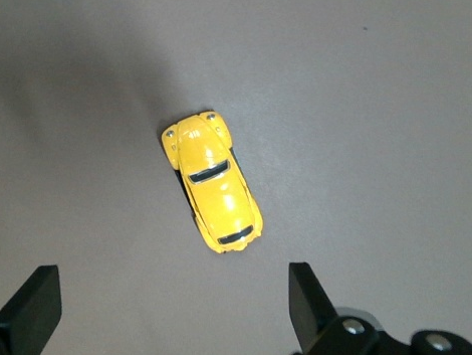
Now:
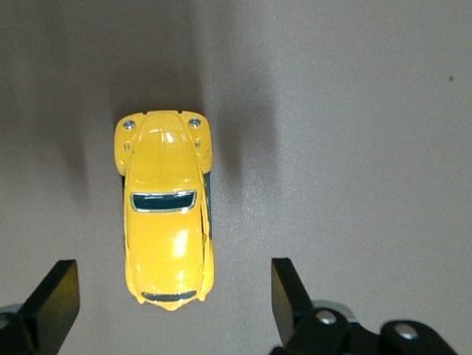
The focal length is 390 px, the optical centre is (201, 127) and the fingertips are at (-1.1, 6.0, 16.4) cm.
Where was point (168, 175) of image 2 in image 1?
[206, 156]
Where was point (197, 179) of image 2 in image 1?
[226, 152]
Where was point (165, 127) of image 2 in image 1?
[193, 127]
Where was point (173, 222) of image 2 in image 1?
[220, 184]
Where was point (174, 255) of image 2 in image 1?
[229, 205]
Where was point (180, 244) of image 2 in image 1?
[230, 197]
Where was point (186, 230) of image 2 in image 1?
[231, 187]
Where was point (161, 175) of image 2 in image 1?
[202, 157]
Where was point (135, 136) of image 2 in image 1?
[176, 139]
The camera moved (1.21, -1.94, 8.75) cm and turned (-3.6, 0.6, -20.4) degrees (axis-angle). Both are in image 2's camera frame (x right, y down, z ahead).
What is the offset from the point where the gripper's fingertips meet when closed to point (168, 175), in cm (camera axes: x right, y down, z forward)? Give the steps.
Same point in image 1: (206, 156)
Lens distortion: small
With the camera's turn undone = (206, 156) rotated by (3.6, -0.6, 20.4) degrees = (196, 131)
Disparity in y = 131 - 175 = -44 px
Pixels from centre = 131 - 127 = 4 px
Depth = (focal length * move down - pixels from centre * move ahead) / disparity = (390 * (-1.94) - 4 * 8.75) / (-44) = (-756.6 - 35) / (-44) = -791.6 / (-44) = 18.0 cm
Right of the camera = (x - centre x) * depth / focal length = (168 - 201) * 18.0 / 390 = -1.5 cm
Down from the camera = (y - centre y) * depth / focal length = (175 - 127) * 18.0 / 390 = 2.2 cm
From the fingertips = (right, down, depth) - fingertips = (-1.5, 2.2, 18.0) - (-1.1, 6.0, 16.4) = (-0.4, -3.8, 1.6) cm
Between the fingers? no
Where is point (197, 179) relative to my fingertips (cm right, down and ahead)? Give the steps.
Same point in image 1: (226, 152)
Lens distortion: small
With the camera's turn undone = (226, 152) rotated by (3.6, -0.6, 20.4) degrees = (216, 134)
Disparity in y = 134 - 179 = -45 px
Pixels from centre = 134 - 127 = 7 px
Depth = (focal length * move down - pixels from centre * move ahead) / disparity = (390 * (-1.94) - 7 * 8.75) / (-45) = (-756.6 - 61.25) / (-45) = -817.85 / (-45) = 18.2 cm
Right of the camera = (x - centre x) * depth / focal length = (197 - 201) * 18.2 / 390 = -0.2 cm
Down from the camera = (y - centre y) * depth / focal length = (179 - 127) * 18.2 / 390 = 2.4 cm
From the fingertips = (right, down, depth) - fingertips = (-0.2, 2.4, 18.2) - (-1.1, 6.0, 16.4) = (0.9, -3.6, 1.8) cm
Between the fingers? no
